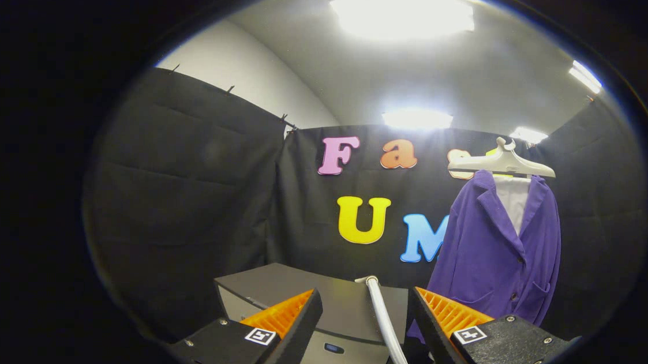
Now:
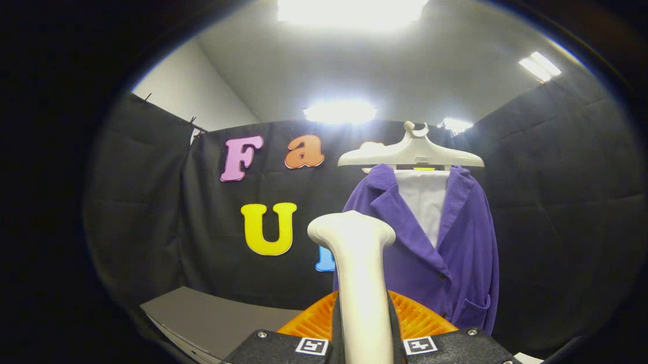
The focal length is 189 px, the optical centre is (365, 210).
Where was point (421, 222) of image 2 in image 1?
[510, 215]
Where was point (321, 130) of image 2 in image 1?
[412, 135]
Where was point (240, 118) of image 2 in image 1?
[324, 119]
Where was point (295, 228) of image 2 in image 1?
[388, 221]
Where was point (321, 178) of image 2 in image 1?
[413, 179]
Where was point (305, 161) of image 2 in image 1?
[399, 163]
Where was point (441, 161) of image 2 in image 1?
[524, 170]
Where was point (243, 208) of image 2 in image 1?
[339, 199]
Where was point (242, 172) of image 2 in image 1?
[340, 167]
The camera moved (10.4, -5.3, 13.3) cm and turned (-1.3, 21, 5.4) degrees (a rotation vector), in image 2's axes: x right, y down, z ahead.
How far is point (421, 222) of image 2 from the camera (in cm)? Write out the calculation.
Match in image 1: (510, 215)
Lens distortion: too large to triangulate
Depth ~ 40.0 cm
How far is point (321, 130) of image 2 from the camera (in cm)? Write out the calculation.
Match in image 1: (412, 135)
Lens distortion: too large to triangulate
Depth ~ 107.0 cm
